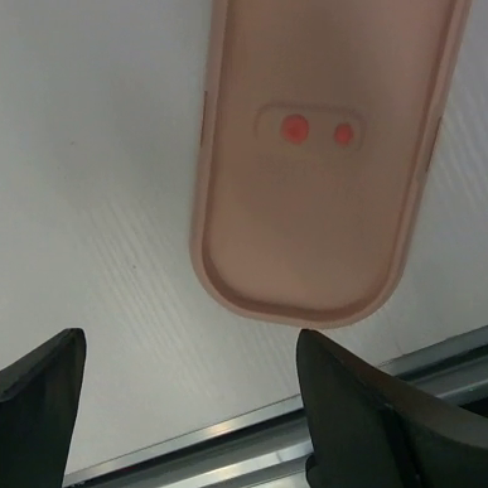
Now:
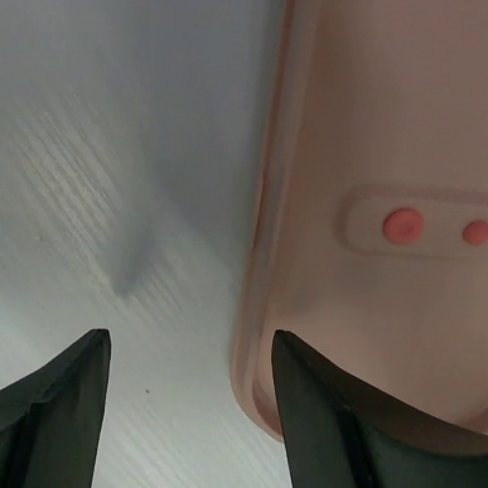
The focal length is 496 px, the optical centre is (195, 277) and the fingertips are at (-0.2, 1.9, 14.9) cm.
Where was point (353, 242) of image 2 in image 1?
[264, 140]
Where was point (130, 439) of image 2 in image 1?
[120, 309]
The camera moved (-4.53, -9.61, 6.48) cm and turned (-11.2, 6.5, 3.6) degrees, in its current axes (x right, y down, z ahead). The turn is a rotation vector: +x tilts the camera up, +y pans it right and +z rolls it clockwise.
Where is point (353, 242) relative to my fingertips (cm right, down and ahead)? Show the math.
Same point in image 1: (264, 140)
Lens distortion: small
Without the rotation = (264, 140) rotated by (11.2, -6.5, -3.6) degrees = (198, 27)
Shift in y = 27 - 242 = -215 px
Pixels from centre = 27 - 277 = -250 px
Depth = (focal length * move down - pixels from centre * move ahead) / shift = (496 * (-9.61) - (-250) * 6.48) / (-215) = (-4766.56 - (-1620)) / (-215) = -3146.56 / (-215) = 14.6 cm
Right of the camera = (x - centre x) * depth / focal length = (353 - 195) * 14.6 / 496 = 4.7 cm
Down from the camera = (y - centre y) * depth / focal length = (242 - 277) * 14.6 / 496 = -1.0 cm
Offset = (right, down, depth) - fingertips = (4.7, -1.0, 14.6) - (-0.2, 1.9, 14.9) = (4.9, -2.9, -0.3) cm
Between the fingers? no
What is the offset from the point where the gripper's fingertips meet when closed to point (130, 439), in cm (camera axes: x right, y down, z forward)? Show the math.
Same point in image 1: (120, 309)
Lens distortion: small
Without the rotation = (120, 309) rotated by (11.2, -6.5, -3.6) degrees = (60, 218)
Shift in y = 218 - 439 = -221 px
Pixels from centre = 218 - 277 = -59 px
Depth = (focal length * move down - pixels from centre * move ahead) / shift = (496 * (-9.61) - (-59) * 6.48) / (-221) = (-4766.56 - (-382.32)) / (-221) = -4384.24 / (-221) = 19.8 cm
Right of the camera = (x - centre x) * depth / focal length = (130 - 195) * 19.8 / 496 = -2.6 cm
Down from the camera = (y - centre y) * depth / focal length = (439 - 277) * 19.8 / 496 = 6.5 cm
Offset = (right, down, depth) - fingertips = (-2.6, 6.5, 19.8) - (-0.2, 1.9, 14.9) = (-2.4, 4.6, 4.9) cm
Between the fingers? no
